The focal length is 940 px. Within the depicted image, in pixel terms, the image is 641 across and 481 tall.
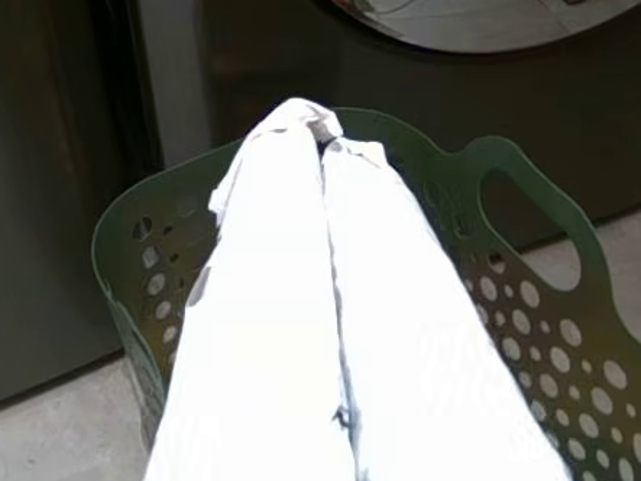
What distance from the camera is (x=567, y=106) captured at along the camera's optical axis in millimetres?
881

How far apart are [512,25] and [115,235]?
1.191 ft

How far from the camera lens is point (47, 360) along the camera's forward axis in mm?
867

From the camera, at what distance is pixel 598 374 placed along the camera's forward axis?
2.038ft

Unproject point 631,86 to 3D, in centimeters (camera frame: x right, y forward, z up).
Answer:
(28.7, 90.2, 14.6)

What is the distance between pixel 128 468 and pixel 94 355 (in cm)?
11.4

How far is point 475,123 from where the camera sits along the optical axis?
2.779 feet

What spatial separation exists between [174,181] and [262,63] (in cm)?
11.9

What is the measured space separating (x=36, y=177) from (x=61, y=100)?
71 millimetres

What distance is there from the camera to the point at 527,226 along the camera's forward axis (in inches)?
38.62

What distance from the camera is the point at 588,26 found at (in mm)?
803

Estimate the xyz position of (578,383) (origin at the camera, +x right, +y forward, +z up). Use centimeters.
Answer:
(16.7, 64.2, -9.3)

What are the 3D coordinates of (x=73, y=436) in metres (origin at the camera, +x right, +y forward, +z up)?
(-0.236, 0.871, -0.184)

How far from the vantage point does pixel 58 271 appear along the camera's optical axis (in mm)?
801

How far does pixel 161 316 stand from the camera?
2.471 ft

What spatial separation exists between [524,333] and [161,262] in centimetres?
27.4

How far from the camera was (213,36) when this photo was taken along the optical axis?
0.69 metres
